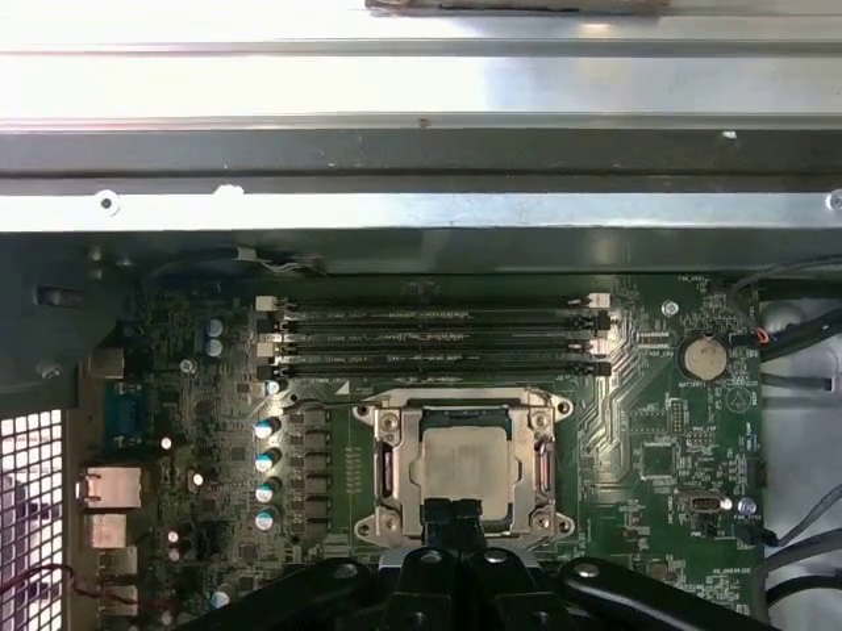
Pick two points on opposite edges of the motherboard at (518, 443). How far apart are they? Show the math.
Real size: about 29.9 cm
Endpoints: (109, 455), (760, 437)
Apparent size = sqrt((760 - 109)^2 + (455 - 437)^2) = 651 px
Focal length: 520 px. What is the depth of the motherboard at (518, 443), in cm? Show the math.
Depth = focal length * real size / apparent size = 520 * 29.9 / 651 = 23.9 cm
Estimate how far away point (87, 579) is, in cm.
21.8
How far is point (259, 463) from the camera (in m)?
0.235
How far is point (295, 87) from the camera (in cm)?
27.2
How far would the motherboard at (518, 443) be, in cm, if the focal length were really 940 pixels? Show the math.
Depth = focal length * real size / apparent size = 940 * 29.9 / 651 = 43.2 cm
